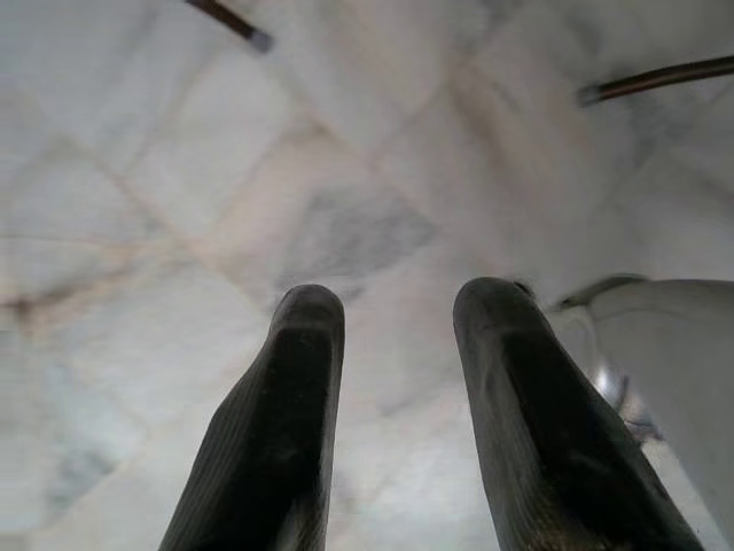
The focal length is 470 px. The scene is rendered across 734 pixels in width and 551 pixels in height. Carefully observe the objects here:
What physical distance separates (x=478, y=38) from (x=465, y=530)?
2.231 ft

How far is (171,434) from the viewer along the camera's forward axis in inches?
24.99

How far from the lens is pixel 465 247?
63.4 cm

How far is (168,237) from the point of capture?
0.64m

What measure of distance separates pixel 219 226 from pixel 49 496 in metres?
0.44

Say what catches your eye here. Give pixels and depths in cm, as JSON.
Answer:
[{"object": "pale tiled floor", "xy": [287, 171], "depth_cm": 63.7}]

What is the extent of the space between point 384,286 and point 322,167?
184 millimetres

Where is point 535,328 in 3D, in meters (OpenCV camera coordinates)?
(0.027, 0.009, 0.076)

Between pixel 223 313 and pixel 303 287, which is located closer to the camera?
pixel 303 287

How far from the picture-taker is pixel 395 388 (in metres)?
0.63

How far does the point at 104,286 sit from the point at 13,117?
0.36m

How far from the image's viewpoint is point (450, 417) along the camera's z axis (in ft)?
2.08

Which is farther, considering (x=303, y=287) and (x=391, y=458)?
(x=391, y=458)

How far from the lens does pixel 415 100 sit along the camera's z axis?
2.089ft

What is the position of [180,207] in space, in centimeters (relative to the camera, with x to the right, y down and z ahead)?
(-26.3, -9.3, 64.1)

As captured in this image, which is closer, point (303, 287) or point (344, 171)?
point (303, 287)

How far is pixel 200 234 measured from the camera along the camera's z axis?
0.64m

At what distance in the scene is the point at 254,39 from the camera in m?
0.63
